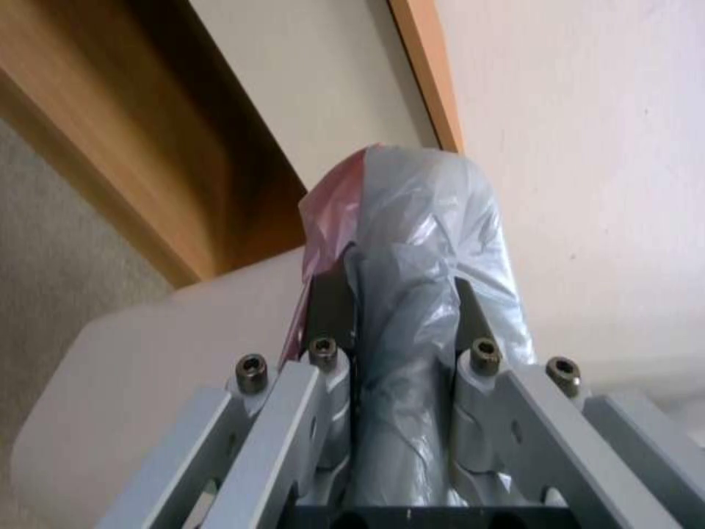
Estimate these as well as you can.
* **lens-to-bag at pixel (x=411, y=242) distance:** 4.5 inches
* **camera-to-spot at pixel (x=546, y=221) distance:** 32.2 inches
* **distance from the spot at pixel (x=546, y=221) to the bag at pixel (x=411, y=242):** 32.3 inches
